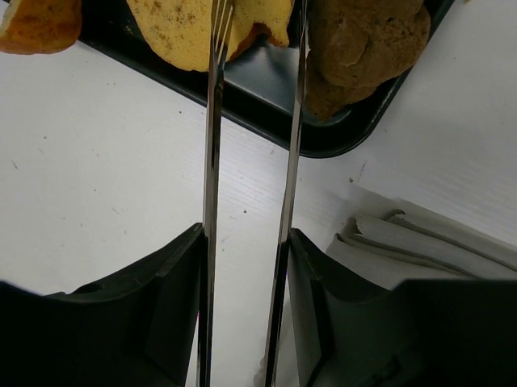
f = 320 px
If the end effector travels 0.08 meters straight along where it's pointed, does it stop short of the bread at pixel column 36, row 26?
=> Yes.
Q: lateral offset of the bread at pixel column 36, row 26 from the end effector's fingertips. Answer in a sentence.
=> The left/right gap between the gripper fingers and the bread at pixel column 36, row 26 measures 0.125 meters to the left.
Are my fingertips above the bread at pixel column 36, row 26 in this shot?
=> No.
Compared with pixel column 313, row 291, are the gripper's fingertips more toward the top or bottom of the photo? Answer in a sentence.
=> The gripper's fingertips are closer to the top edge than pixel column 313, row 291.
